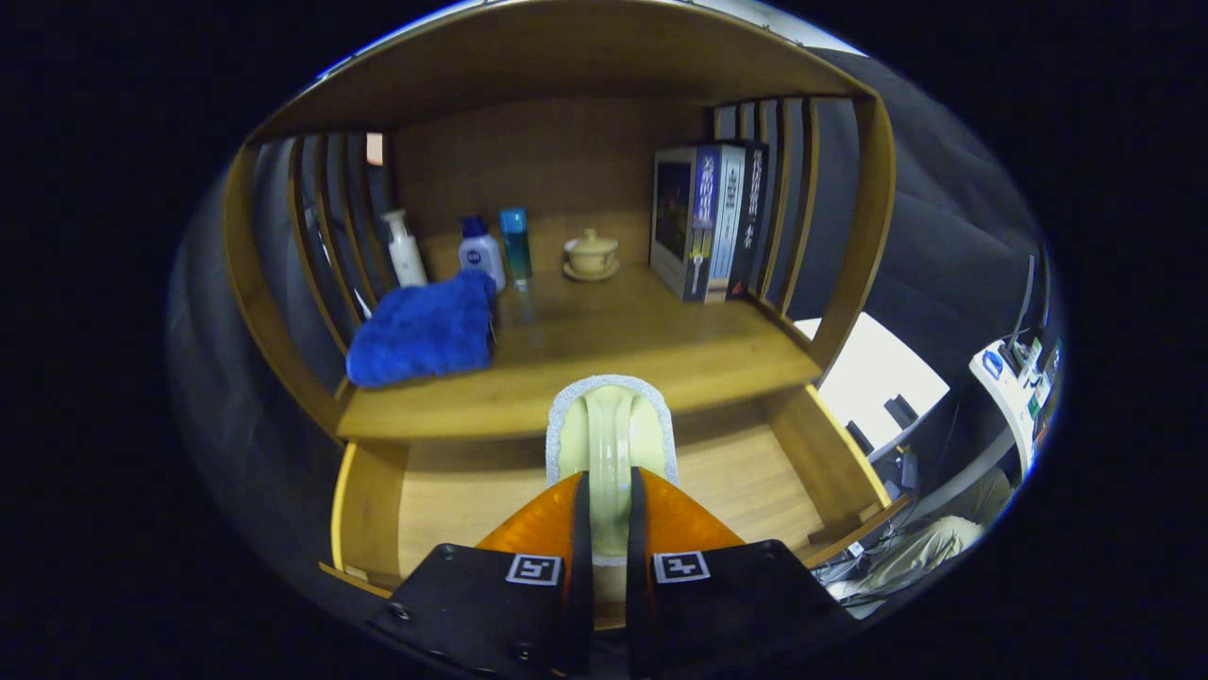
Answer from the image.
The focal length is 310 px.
Q: What is the 3D position of the pale green sponge relative to the camera, given as x, y, z in millimeters with axes x forward, y left, z up?
A: (138, 0, -52)
Q: Taking the camera as the origin, where is the small lidded ceramic cup? Express it as x, y, z in millimeters along x forward, y left, z up.
A: (424, 30, 151)
